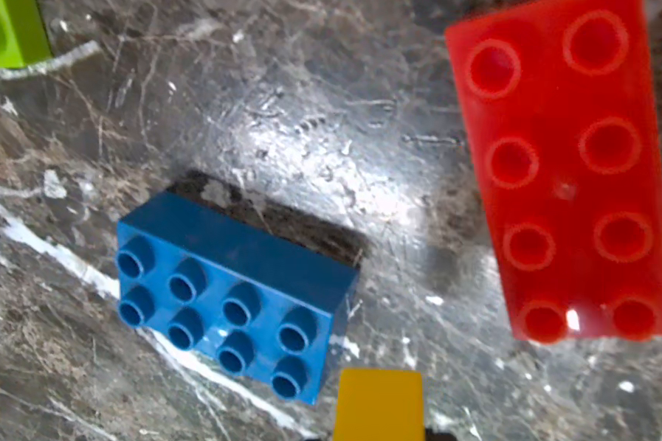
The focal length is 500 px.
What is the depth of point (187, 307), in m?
0.14
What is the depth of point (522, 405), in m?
0.14
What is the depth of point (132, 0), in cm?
12.9
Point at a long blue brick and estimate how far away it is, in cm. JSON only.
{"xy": [229, 290], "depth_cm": 13.0}
